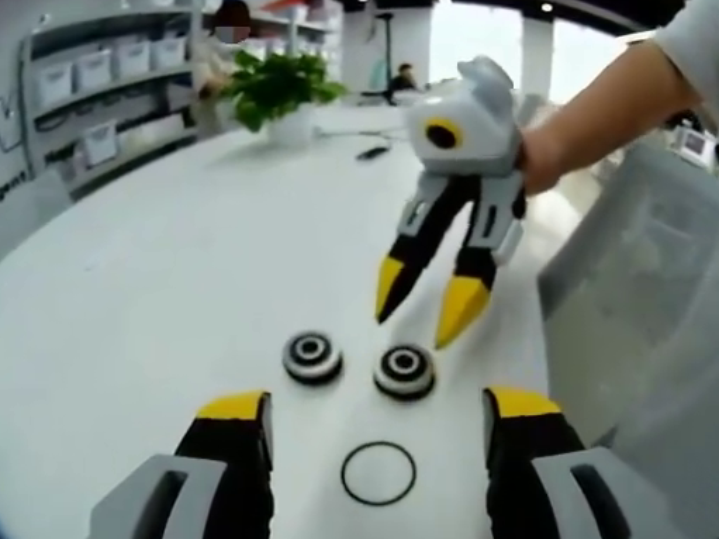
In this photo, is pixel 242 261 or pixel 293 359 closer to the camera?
pixel 293 359

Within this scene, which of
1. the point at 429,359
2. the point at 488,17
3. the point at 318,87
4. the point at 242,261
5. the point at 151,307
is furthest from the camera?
the point at 488,17

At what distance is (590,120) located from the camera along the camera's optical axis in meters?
0.199

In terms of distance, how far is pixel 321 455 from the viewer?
159 millimetres

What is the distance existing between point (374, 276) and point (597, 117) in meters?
0.285

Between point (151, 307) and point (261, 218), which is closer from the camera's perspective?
point (151, 307)

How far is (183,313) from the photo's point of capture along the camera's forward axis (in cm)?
26.2

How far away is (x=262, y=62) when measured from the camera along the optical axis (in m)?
0.655

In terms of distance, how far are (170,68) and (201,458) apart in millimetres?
2524

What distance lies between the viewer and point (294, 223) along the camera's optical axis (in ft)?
1.328

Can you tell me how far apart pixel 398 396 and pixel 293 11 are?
3908mm

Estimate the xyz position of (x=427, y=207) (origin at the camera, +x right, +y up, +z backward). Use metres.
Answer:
(0.053, 0.048, -0.226)

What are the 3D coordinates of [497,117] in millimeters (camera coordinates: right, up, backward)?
(91, 100, -165)

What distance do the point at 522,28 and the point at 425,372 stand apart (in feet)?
18.047

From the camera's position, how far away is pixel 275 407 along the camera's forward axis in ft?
0.613

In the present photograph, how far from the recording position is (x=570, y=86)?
10.721ft

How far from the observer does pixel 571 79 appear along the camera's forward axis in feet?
10.448
